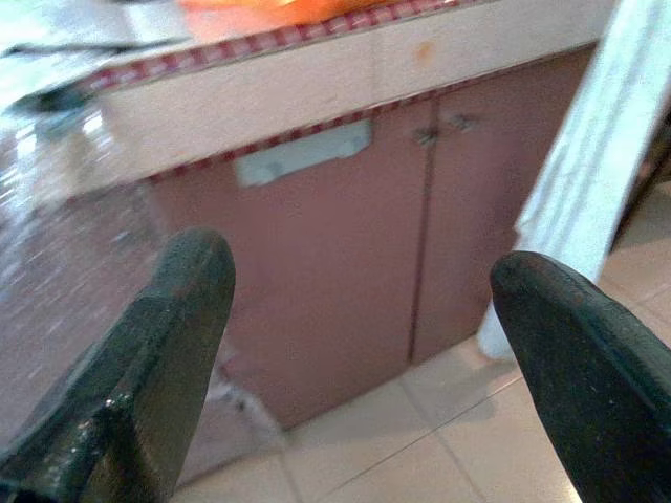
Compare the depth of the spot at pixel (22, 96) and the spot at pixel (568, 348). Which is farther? The more distant is the spot at pixel (22, 96).
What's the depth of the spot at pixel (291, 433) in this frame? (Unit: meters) Close to 0.847 meters.
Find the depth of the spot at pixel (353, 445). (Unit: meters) Roughly 0.824 meters.
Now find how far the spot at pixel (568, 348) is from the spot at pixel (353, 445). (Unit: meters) 0.831 meters or so.
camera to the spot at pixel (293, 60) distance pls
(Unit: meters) It's 0.311 meters away.
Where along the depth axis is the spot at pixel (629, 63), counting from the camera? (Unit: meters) Around 0.446 meters.
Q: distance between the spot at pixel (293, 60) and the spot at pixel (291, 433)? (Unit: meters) Approximately 0.737 meters.
